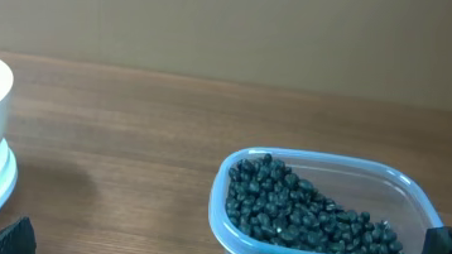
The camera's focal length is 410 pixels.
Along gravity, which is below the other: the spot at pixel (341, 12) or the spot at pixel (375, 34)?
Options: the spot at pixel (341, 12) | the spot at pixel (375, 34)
the spot at pixel (375, 34)

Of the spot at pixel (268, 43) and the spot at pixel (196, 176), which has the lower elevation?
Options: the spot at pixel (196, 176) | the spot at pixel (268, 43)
the spot at pixel (196, 176)

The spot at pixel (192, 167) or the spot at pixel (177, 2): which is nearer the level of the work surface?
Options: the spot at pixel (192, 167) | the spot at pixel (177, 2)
the spot at pixel (192, 167)

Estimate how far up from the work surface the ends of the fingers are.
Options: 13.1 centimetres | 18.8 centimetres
18.8 centimetres

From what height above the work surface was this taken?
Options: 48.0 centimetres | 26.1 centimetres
26.1 centimetres

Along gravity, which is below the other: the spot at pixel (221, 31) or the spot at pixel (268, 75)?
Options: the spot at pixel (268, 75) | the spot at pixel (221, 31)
the spot at pixel (268, 75)

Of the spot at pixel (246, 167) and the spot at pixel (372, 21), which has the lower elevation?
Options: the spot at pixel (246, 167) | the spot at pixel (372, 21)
the spot at pixel (246, 167)

